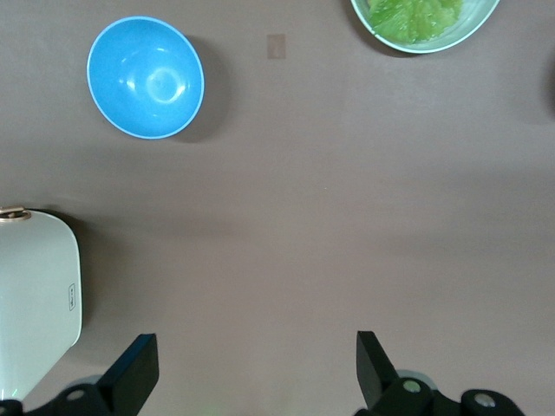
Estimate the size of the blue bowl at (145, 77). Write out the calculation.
Physical size ~ 13.7 cm
Edge pixels: (105, 117), (185, 38)
Size in the image = sqrt((185 - 105)**2 + (117 - 38)**2) = 112 px
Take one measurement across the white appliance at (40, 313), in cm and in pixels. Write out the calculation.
Physical size ~ 22.2 cm
Edge pixels: (40, 211), (40, 380)
Size in the image = 380 - 211 = 169 px
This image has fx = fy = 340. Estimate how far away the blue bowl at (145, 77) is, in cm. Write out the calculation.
Distance from the camera = focal length * physical size / size in the image = 340 * 13.7 / 112 = 41.6 cm
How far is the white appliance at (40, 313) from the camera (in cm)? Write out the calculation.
Distance from the camera = focal length * physical size / size in the image = 340 * 22.2 / 169 = 44.7 cm
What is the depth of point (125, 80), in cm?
43.1
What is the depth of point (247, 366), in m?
0.581
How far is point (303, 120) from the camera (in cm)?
46.2
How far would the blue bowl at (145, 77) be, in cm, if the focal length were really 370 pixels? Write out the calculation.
Distance from the camera = focal length * physical size / size in the image = 370 * 13.7 / 112 = 45.3 cm
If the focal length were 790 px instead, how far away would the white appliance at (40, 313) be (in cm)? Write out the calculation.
Distance from the camera = focal length * physical size / size in the image = 790 * 22.2 / 169 = 103.8 cm
